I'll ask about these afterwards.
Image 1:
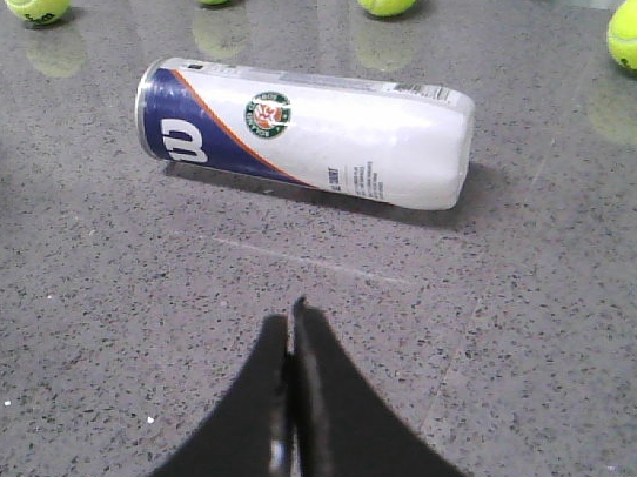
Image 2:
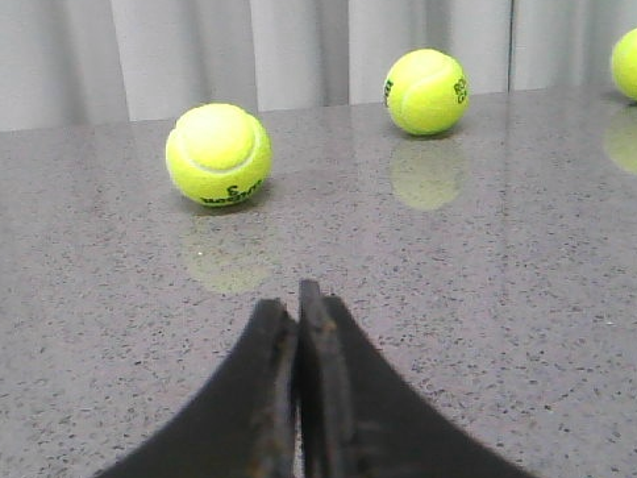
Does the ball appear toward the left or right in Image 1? Right.
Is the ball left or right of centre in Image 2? Left.
